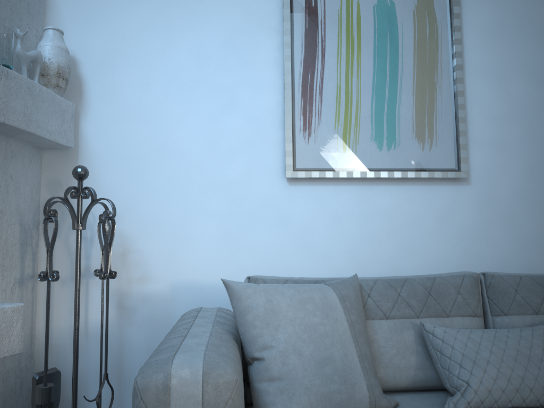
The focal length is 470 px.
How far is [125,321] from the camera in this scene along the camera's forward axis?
2.31 meters

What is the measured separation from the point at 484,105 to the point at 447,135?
11.5 inches

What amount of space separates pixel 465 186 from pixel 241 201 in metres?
1.19

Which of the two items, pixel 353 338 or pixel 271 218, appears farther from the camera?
pixel 271 218

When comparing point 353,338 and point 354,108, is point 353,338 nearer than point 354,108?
Yes

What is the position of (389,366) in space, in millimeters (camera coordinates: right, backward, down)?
(418, -1682, 580)

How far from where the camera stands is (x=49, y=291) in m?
1.86

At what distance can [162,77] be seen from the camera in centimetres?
244

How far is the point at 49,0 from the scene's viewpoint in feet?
7.97

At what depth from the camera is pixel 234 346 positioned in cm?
138

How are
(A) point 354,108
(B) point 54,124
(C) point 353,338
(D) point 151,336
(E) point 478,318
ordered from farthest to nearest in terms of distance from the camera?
(A) point 354,108
(D) point 151,336
(B) point 54,124
(E) point 478,318
(C) point 353,338

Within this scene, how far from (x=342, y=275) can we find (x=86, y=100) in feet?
5.19

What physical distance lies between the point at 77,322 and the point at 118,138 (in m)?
0.93

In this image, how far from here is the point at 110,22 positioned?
2.45 metres

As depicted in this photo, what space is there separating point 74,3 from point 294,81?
3.96 ft

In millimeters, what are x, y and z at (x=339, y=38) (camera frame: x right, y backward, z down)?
(359, -2500, -878)

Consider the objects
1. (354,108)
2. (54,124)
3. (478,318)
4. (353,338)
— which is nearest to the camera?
(353,338)

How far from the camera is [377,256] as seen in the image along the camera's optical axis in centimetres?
244

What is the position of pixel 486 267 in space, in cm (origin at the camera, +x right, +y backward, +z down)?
(113, -248, 33)

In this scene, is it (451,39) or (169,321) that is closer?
(169,321)

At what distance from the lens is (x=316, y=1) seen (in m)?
2.51

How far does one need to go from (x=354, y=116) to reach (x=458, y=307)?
1.13m

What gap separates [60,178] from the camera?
7.71 ft
